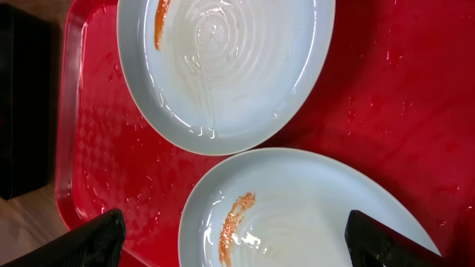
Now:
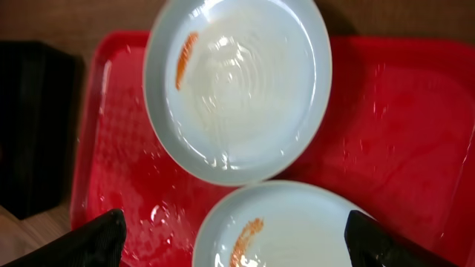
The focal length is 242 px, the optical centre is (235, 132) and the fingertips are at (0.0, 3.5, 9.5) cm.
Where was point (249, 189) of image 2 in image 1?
[239, 159]
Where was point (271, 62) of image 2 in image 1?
[261, 6]
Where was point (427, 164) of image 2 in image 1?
[453, 122]
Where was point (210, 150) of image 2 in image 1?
[195, 118]
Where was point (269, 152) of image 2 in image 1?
[261, 116]
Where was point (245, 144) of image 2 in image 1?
[233, 108]
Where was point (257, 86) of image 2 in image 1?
[245, 37]
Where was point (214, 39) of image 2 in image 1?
out of view
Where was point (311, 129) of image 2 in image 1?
[308, 85]
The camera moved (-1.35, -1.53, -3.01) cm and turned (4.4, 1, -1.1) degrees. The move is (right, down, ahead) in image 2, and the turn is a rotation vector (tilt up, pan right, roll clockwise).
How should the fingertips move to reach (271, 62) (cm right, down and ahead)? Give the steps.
Same point in image 1: (261, 6)
Lens distortion: small
Without the rotation = (261, 6) rotated by (-4.4, -1, 1.1) degrees = (258, 29)
Disparity in y = 29 − 62 = -33 px
Pixels from centre = 29 − 132 = -103 px
Depth = (focal length × move down − pixels from centre × move ahead) / disparity = (242 × (-1.53) − (-103) × (-3.01)) / (-33) = (-370.26 − 310.03) / (-33) = -680.29 / (-33) = 20.6 cm
Right of the camera = (x − centre x) × depth / focal length = (271 − 235) × 20.6 / 242 = 3.1 cm
Down from the camera = (y − centre y) × depth / focal length = (62 − 132) × 20.6 / 242 = -6.0 cm
From the fingertips = (right, down, depth) − fingertips = (3.1, -6.0, 20.6) − (0.0, 3.5, 9.5) = (3.1, -9.5, 11.1) cm
Between the fingers? no
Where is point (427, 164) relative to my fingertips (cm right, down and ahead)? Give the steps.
Same point in image 1: (453, 122)
Lens distortion: small
Without the rotation = (453, 122) rotated by (-4.4, -1, 1.1) degrees = (446, 145)
Disparity in x = 446 − 427 = 19 px
Pixels from centre = 446 − 235 = 211 px
Depth = (focal length × move right − pixels from centre × move ahead) / disparity = (242 × (-1.35) − 211 × (-3.01)) / 19 = (-326.7 − (-635.11)) / 19 = 308.41 / 19 = 16.2 cm
Right of the camera ≈ 13.0 cm
Down from the camera ≈ 2.2 cm
From the fingertips = (right, down, depth) − fingertips = (13.0, 2.2, 16.2) − (0.0, 3.5, 9.5) = (13.0, -1.3, 6.7) cm
Between the fingers? no
